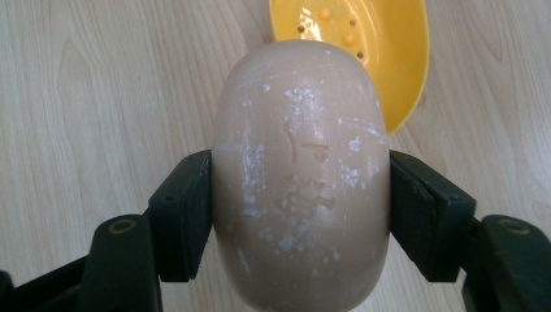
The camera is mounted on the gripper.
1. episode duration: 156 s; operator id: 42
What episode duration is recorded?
The recorded episode duration is 156 s.
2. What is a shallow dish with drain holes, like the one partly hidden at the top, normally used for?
It is normally used to hold a bar of soap and let water drain away.
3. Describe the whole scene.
A black two-fingered gripper holds a rounded beige bar with whitish marks on it. Behind it, a yellow dish with small holes sits on a light wood-grain surface, partly hidden by the bar.
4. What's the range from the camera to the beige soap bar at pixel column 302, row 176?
70 mm
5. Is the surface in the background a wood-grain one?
Yes, it is.
